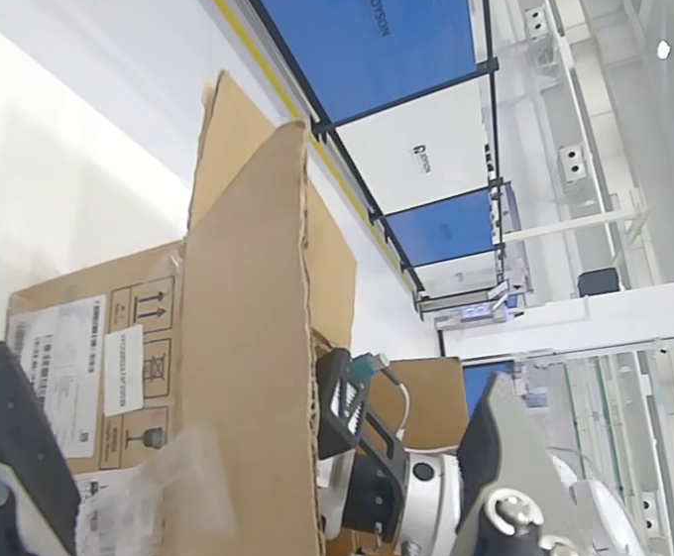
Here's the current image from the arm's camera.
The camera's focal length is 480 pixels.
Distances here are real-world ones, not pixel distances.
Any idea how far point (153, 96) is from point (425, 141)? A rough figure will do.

2.3 m

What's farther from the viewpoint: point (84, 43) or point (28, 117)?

Point (84, 43)

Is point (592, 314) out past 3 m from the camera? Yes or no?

Yes

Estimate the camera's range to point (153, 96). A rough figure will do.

1.7 m

